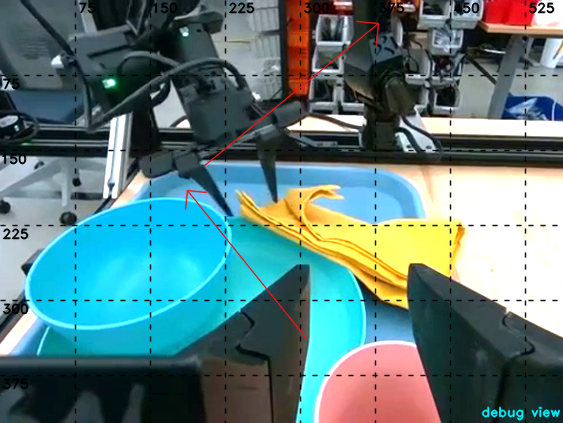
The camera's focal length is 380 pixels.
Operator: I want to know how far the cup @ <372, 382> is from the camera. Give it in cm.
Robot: 21.7
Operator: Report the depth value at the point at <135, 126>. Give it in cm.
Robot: 57.4
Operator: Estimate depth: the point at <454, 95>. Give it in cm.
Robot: 205.0
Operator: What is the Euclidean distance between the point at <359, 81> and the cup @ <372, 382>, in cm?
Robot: 40.4
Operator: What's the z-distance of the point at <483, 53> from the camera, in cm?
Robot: 354.6
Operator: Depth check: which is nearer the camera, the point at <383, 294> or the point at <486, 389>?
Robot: point at <486, 389>
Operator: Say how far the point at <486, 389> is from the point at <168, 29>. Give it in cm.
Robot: 39.9
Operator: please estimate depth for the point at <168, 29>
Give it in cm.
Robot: 37.3
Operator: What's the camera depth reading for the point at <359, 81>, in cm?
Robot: 50.7
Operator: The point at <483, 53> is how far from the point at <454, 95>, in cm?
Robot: 202.7
